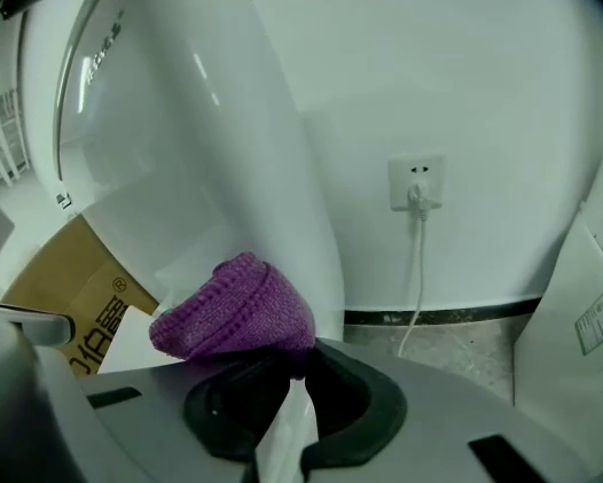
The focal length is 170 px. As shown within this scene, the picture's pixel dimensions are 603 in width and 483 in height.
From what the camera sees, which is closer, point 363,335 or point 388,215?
point 388,215

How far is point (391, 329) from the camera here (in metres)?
0.433

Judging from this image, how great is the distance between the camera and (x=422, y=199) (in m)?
0.216

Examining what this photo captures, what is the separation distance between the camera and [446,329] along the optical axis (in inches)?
15.24

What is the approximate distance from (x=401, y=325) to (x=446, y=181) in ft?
1.330

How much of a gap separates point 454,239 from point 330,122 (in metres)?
0.298

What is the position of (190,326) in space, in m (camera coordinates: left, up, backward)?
(0.056, -0.042, -0.072)

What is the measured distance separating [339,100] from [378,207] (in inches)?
6.67

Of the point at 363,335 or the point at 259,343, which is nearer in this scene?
the point at 259,343

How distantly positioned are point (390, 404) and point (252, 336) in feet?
0.229

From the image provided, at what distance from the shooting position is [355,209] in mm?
282

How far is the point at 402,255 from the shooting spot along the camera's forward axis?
0.311 metres

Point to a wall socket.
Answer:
[419,181]

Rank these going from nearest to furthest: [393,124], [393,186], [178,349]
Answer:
[178,349], [393,124], [393,186]

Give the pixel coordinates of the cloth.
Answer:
(235,306)

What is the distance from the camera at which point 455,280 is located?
31.5 centimetres

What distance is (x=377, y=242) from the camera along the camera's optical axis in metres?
0.309

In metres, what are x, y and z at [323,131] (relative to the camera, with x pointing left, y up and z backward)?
(-0.031, 0.156, -0.222)

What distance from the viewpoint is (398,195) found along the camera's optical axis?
0.817ft
